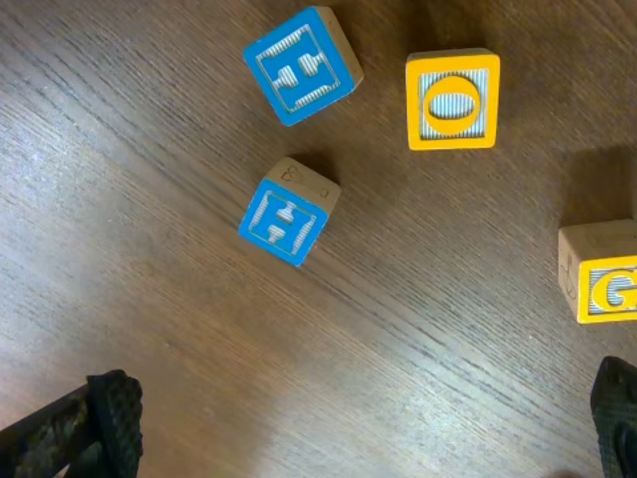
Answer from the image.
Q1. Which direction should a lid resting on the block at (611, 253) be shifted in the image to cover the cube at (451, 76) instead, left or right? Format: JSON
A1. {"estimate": "left"}

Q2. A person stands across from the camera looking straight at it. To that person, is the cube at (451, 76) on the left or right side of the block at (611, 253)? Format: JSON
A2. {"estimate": "right"}

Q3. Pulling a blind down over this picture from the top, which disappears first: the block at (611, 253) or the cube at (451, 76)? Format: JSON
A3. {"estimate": "the cube"}

